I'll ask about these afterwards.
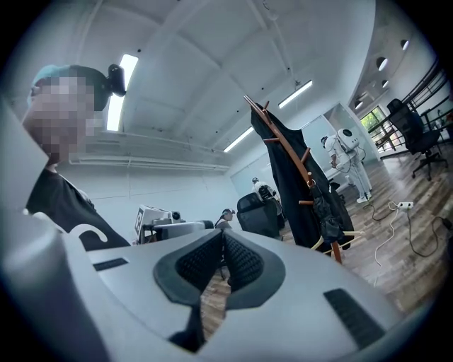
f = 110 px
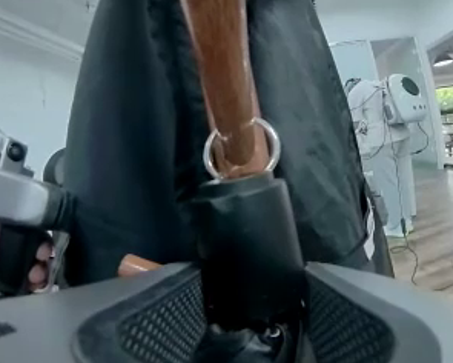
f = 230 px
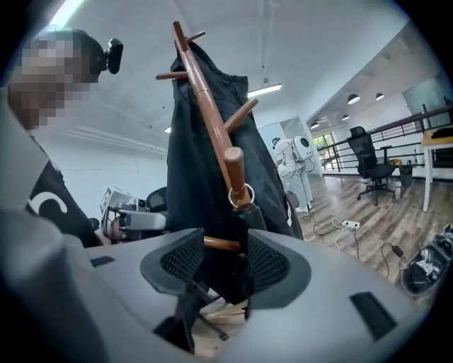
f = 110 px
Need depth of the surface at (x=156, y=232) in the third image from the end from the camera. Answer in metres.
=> 0.16
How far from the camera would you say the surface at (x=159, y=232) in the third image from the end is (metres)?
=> 0.16
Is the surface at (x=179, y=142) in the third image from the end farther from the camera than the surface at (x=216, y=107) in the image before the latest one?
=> yep
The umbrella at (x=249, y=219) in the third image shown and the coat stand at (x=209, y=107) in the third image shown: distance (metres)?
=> 0.19
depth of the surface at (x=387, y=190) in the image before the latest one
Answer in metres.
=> 1.76
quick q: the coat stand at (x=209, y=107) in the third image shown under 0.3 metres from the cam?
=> yep
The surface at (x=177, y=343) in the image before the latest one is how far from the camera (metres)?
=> 0.08
